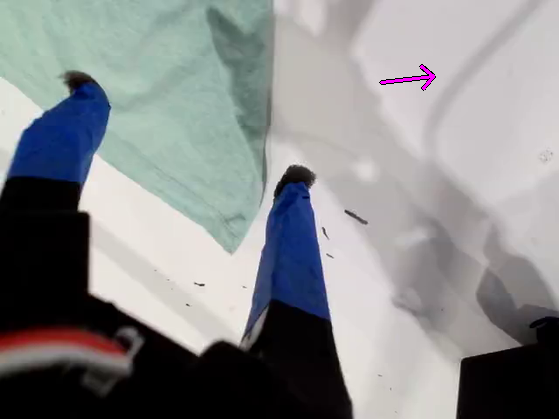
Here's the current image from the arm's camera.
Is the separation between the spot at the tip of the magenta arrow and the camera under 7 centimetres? No.
